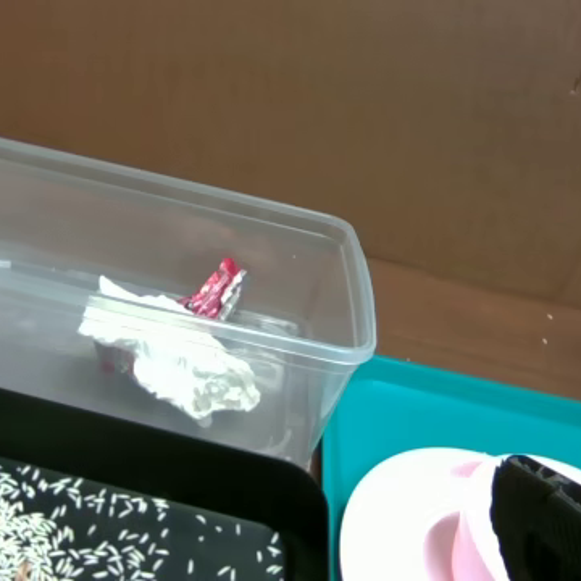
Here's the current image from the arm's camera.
Determine if the end effector, advanced 20 cm along its pointing direction, would still be short of the teal tray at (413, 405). (Y/N)
Answer: Y
For the teal tray, what's the left/right correction for the gripper? Reply in plain English.
Answer: Around 12.7 cm right.
